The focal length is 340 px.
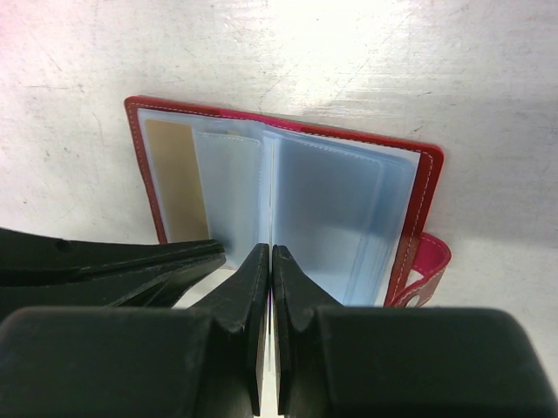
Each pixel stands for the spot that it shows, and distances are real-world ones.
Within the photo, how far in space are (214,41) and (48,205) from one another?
0.741ft

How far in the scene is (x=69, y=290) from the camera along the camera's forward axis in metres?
0.14

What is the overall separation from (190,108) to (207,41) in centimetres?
3.4

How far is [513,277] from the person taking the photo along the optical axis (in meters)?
0.15

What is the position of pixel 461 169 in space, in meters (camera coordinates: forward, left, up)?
(0.133, -0.072, 0.015)

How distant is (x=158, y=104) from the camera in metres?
0.18

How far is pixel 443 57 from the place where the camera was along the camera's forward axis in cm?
11.7

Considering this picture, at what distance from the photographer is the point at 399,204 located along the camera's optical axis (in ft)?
0.48

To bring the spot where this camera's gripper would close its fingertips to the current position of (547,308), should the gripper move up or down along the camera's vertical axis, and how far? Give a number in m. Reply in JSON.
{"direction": "down", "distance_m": 0.025}

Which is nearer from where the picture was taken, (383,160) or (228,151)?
(383,160)

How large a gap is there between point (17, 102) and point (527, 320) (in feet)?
1.07

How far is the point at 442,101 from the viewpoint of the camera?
12.4cm

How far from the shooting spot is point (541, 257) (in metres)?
0.14

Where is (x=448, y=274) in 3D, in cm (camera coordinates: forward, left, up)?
(15.9, -8.0, -3.1)

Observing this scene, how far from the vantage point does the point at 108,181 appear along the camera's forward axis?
0.23 metres

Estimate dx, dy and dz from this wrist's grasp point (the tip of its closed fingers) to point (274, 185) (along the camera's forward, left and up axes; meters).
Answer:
(0.019, -0.001, 0.030)

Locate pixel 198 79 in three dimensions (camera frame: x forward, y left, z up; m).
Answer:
(0.163, 0.037, 0.061)

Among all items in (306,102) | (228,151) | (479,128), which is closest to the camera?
(479,128)

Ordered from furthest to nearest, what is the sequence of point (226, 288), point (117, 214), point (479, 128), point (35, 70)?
point (117, 214)
point (35, 70)
point (479, 128)
point (226, 288)

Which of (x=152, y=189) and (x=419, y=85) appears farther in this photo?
(x=152, y=189)

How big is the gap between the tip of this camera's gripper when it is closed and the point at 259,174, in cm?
4.1

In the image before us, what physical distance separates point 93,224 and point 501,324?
0.952ft

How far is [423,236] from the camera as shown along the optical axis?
15.2 centimetres

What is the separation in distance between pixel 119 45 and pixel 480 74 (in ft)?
0.54

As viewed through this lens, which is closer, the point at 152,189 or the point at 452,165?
the point at 452,165

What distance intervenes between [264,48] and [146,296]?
131 millimetres

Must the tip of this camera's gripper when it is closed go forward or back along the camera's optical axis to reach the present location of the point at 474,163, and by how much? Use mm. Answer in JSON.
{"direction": "back", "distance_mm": 20}
